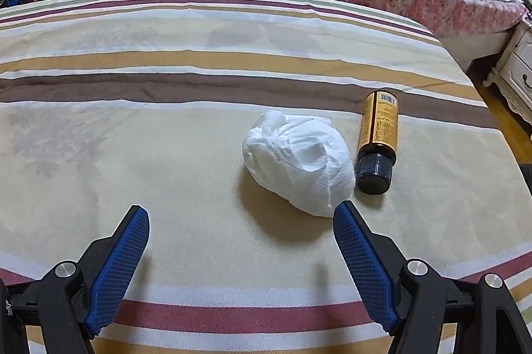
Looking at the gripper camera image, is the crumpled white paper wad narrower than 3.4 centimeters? No
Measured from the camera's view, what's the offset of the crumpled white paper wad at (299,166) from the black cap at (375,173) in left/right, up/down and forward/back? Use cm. left 4.6; up 0.7; back 2.3
